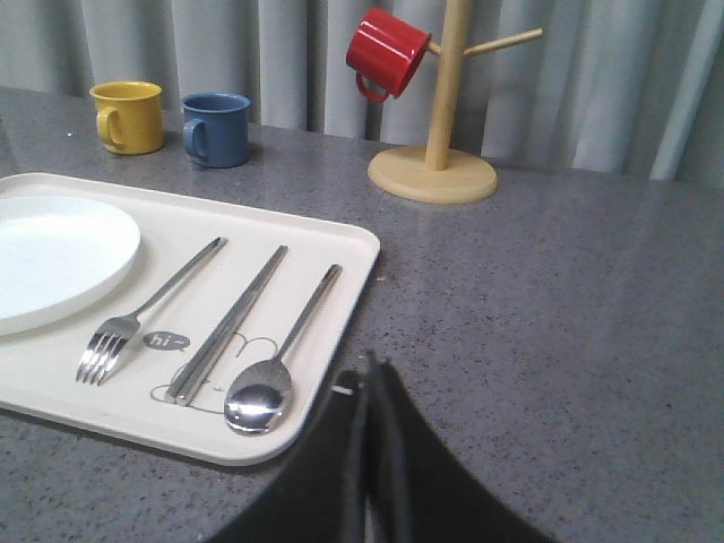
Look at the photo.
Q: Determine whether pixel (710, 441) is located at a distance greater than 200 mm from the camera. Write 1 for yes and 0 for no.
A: 1
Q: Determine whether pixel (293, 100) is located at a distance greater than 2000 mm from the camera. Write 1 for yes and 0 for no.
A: 0
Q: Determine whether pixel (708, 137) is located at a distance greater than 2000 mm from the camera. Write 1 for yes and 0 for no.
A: 0
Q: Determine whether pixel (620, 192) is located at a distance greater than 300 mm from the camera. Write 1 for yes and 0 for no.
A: 1
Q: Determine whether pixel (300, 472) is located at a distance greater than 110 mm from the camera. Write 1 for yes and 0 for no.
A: 0
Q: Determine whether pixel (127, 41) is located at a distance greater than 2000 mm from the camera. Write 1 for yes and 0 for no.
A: 0
